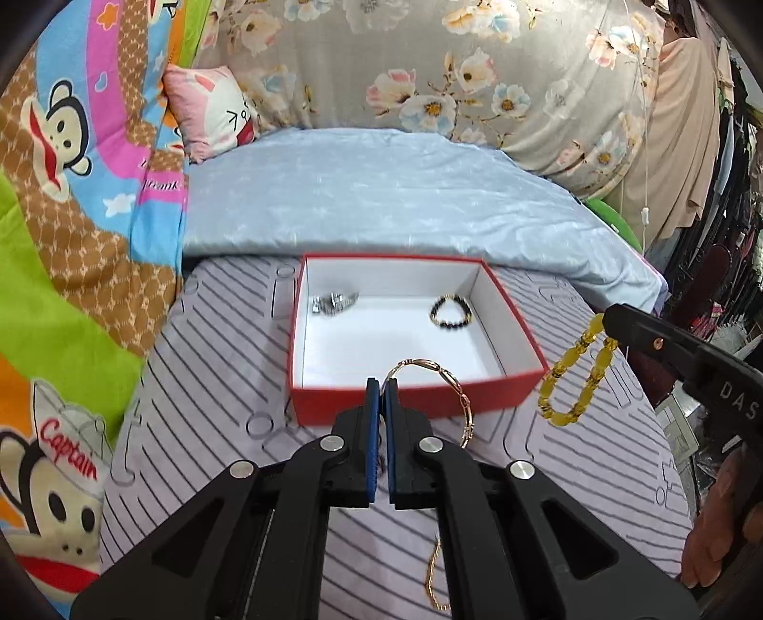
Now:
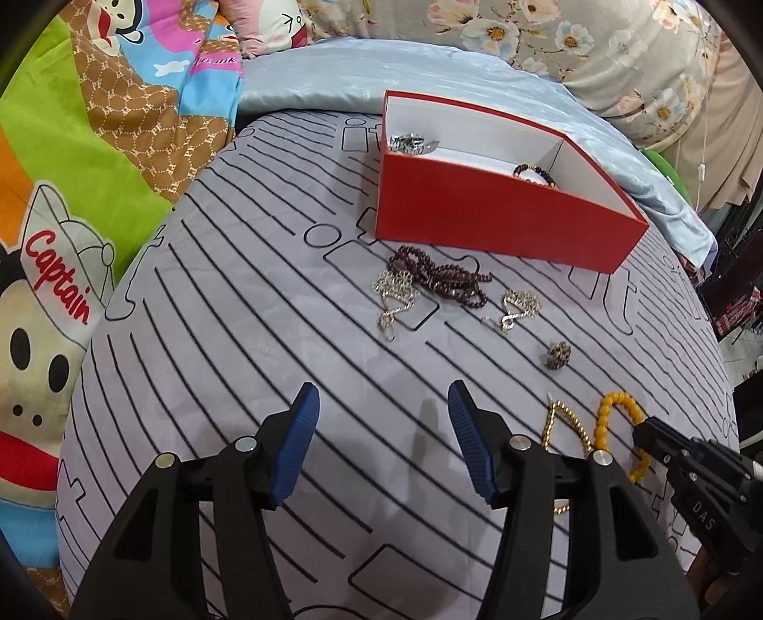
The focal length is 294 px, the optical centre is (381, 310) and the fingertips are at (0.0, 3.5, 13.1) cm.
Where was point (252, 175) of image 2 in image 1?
[199, 354]
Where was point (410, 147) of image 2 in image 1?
[330, 305]
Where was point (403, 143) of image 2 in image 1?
[324, 304]
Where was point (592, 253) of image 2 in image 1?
[495, 399]
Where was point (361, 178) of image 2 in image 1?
[287, 355]
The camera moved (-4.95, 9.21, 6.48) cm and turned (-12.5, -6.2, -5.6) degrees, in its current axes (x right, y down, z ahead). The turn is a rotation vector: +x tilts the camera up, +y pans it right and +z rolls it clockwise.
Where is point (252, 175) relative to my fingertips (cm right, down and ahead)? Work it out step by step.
Same point in image 1: (199, 354)
Lens distortion: too large to triangulate
Depth by eye ≈ 23.3 cm
Right of the camera ≈ -12.0 cm
Down from the camera ≈ -12.5 cm
From the fingertips = (right, down, depth) - fingertips = (-12.0, -12.5, 23.3) - (0.0, 3.5, 13.1) = (-12.0, -16.0, 10.2) cm
Between the fingers? no
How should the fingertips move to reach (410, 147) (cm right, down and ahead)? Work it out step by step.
Same point in image 1: (330, 305)
Lens distortion: too large to triangulate
Depth by eye ≈ 27.6 cm
Right of the camera ≈ 3.0 cm
Down from the camera ≈ -17.3 cm
From the fingertips = (right, down, depth) - fingertips = (3.0, -17.3, 27.6) - (0.0, 3.5, 13.1) = (3.0, -20.8, 14.5) cm
Between the fingers? no
